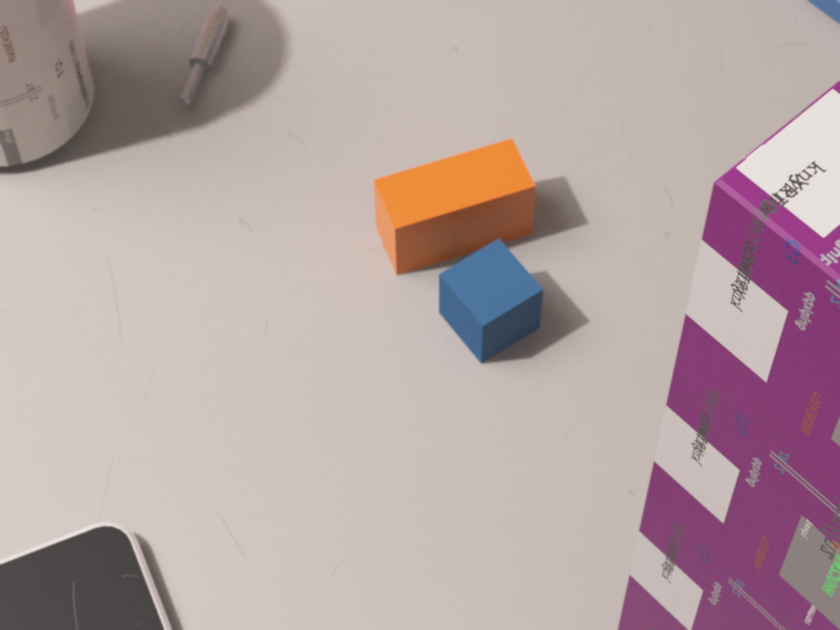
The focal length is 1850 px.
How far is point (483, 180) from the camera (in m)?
0.615
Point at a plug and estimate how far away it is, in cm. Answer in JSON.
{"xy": [205, 51], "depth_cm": 67.1}
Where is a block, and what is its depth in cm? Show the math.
Position in the image: (490, 300)
Endpoints: (465, 258), (515, 341)
Span in the image = sqrt((515 - 465)**2 + (341 - 258)**2) = 97 px
Actual span ~ 3.3 cm
Distance from the camera = focal length * actual span / span in the image = 1850 * 3.3 / 97 = 62.9 cm
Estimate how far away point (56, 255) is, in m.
0.635
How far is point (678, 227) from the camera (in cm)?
63.9
